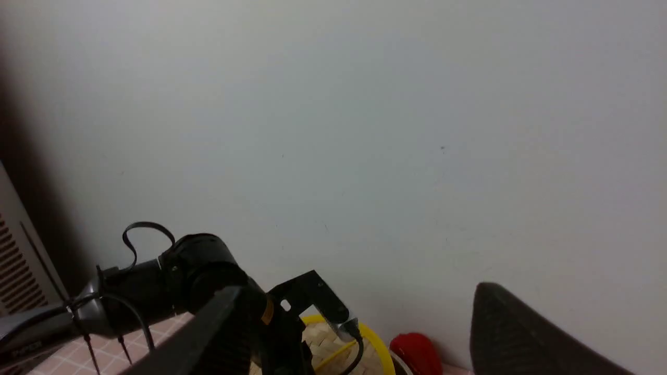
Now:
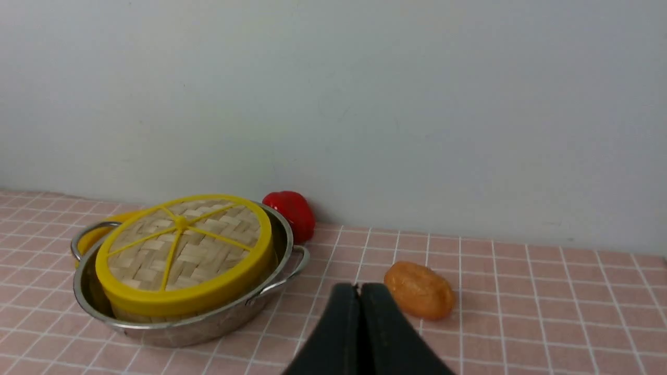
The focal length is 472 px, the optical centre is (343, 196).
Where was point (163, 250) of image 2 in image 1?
out of view
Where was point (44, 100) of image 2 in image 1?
[202, 214]
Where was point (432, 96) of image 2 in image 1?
[581, 281]
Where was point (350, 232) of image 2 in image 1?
out of view
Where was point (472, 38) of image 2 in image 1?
[634, 241]
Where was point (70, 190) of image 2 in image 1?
hidden
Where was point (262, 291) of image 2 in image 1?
out of view
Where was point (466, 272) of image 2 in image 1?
out of view
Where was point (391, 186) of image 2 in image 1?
hidden
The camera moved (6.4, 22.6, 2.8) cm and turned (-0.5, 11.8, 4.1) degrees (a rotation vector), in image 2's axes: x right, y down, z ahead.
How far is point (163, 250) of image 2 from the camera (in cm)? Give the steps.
In image 1: out of view, so can't triangulate
Depth by eye ≈ 60.8 cm
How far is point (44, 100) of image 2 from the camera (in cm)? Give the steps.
In image 1: (202, 214)
Lens distortion: small
Corrected for the turn = (202, 214) rotated by (0.5, -11.8, -4.1) degrees = (89, 226)
Shift in y = 226 − 100 = 126 px
Pixels from centre = 226 − 196 = 30 px
Depth = (focal length × move down − pixels from centre × move ahead) / shift = (472 × 22.6 − 30 × 2.8) / 126 = (10667.2 − 84) / 126 = 10583.2 / 126 = 84.0 cm
